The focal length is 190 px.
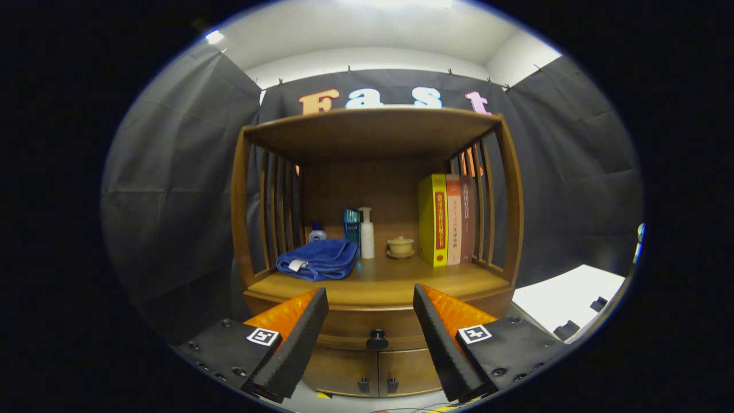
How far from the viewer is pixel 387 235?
0.629 meters

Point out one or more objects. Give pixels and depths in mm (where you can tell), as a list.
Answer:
- drawer (367, 324): 271 mm
- dark cap (317, 226): 602 mm
- countertop (395, 281): 378 mm
- white pump bottle (366, 234): 583 mm
- saucer (401, 256): 546 mm
- white table (565, 298)

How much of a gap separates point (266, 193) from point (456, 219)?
492mm

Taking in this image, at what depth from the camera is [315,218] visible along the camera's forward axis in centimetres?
63.8

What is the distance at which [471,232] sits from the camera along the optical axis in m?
0.456

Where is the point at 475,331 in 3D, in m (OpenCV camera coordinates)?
(0.049, 0.064, 0.061)

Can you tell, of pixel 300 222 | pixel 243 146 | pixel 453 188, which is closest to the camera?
pixel 243 146

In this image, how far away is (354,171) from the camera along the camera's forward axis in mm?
639

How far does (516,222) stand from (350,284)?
360 millimetres

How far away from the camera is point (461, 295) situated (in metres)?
0.277

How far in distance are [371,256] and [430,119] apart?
47.4cm

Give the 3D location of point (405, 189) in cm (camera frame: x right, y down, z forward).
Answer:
(11.5, -9.9, 63.2)

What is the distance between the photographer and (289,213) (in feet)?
1.738

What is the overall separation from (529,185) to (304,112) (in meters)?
1.525

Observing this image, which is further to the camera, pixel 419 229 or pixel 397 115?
pixel 419 229

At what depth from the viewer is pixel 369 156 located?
22.88 inches

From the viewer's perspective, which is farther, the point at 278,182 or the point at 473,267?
the point at 278,182

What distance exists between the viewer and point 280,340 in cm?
6.2
